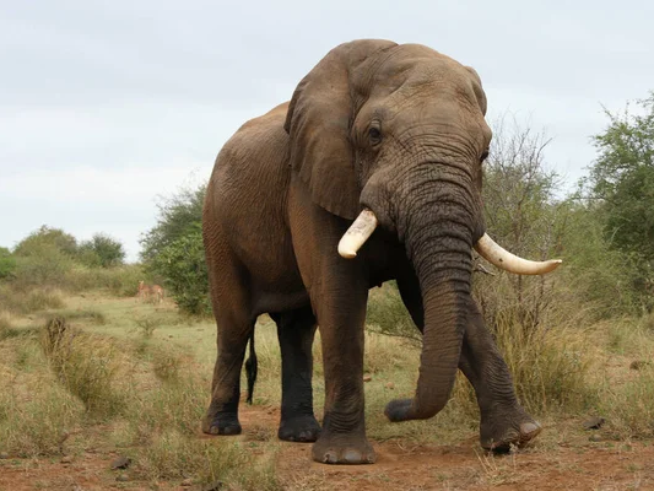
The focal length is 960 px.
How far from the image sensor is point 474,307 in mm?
6419

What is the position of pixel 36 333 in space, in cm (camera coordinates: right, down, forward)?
(-463, 140, 1516)

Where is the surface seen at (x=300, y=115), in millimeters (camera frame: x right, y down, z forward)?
(-184, -881, 6502)

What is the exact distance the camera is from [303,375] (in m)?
7.85

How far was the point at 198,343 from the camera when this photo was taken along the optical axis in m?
15.0

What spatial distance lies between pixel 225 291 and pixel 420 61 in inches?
113

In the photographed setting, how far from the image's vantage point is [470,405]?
7.36 metres

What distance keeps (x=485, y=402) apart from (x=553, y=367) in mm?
1457

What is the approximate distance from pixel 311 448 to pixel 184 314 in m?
12.3

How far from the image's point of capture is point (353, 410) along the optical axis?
246 inches

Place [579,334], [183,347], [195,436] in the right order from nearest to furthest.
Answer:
[195,436], [579,334], [183,347]

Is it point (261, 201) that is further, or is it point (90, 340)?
point (90, 340)

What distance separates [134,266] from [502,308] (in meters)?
27.0

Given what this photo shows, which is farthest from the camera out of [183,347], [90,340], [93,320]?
[93,320]

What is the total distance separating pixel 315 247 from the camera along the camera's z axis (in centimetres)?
633

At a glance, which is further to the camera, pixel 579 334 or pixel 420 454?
pixel 579 334

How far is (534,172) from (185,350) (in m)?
6.32

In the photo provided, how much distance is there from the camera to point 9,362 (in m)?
11.7

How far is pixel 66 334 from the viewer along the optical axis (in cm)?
991

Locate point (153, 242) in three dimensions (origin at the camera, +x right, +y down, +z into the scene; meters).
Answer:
(-5.92, -0.11, 32.65)

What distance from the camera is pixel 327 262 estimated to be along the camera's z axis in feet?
20.4

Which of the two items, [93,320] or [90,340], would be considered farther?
[93,320]

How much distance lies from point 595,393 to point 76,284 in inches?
979
